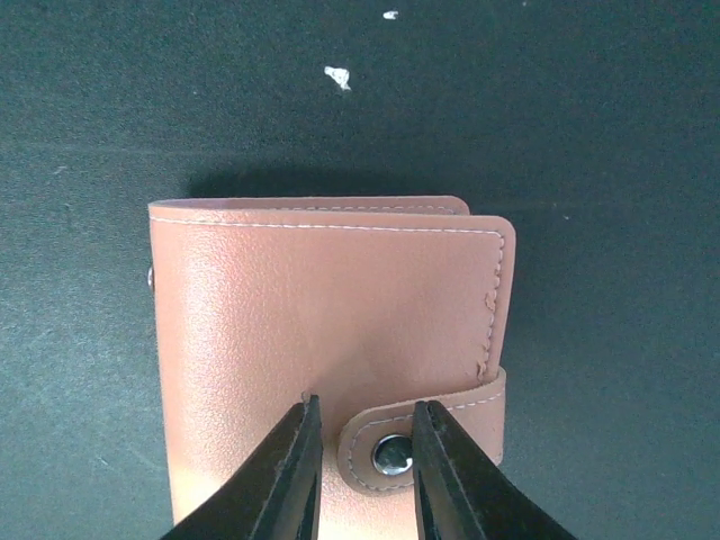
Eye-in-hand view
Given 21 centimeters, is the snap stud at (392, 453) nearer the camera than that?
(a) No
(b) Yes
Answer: (b) Yes
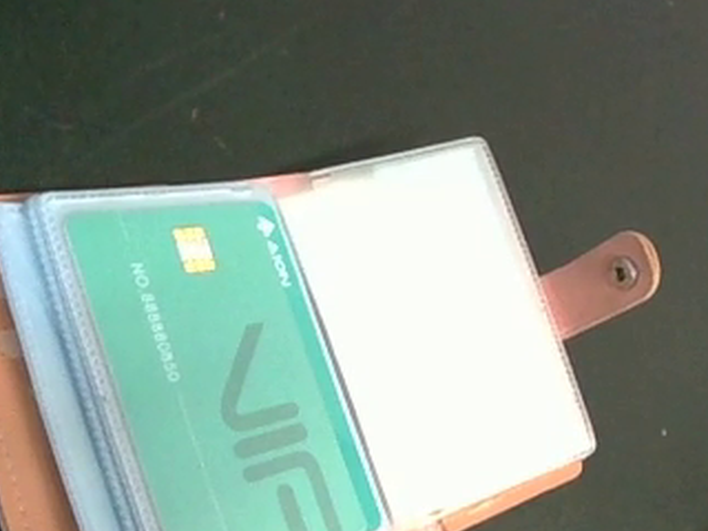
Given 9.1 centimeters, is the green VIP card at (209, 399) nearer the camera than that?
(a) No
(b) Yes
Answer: (a) No
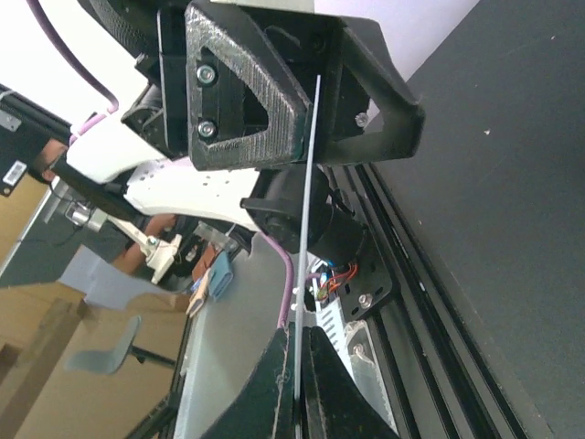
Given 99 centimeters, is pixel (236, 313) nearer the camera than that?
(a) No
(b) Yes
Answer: (b) Yes
